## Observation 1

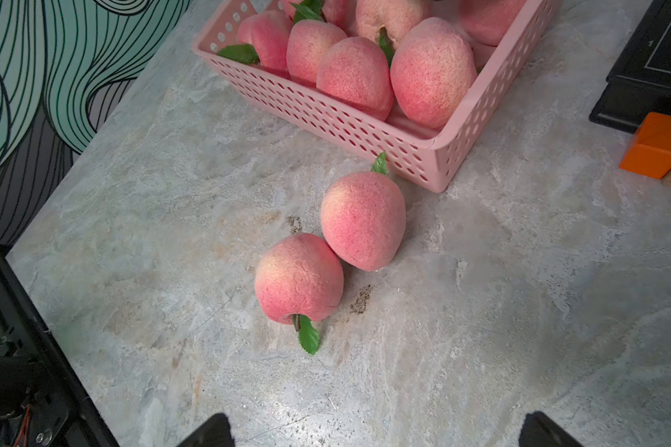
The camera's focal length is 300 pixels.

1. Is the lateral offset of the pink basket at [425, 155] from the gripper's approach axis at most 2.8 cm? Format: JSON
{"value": false}
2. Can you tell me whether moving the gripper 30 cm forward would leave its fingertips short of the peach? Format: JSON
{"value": false}
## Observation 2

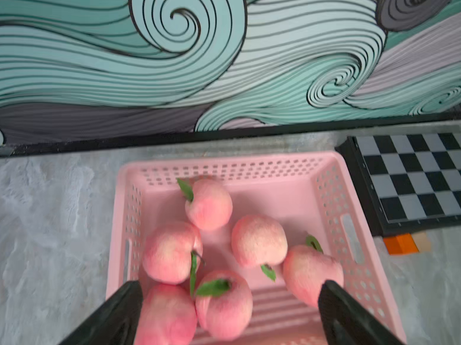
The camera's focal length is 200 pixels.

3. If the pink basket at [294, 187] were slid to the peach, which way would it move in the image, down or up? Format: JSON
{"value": "down"}
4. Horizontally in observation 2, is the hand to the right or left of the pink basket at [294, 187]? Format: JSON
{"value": "left"}
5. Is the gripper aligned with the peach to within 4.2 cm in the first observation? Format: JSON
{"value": true}
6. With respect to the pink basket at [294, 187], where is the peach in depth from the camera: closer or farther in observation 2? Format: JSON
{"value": "closer"}
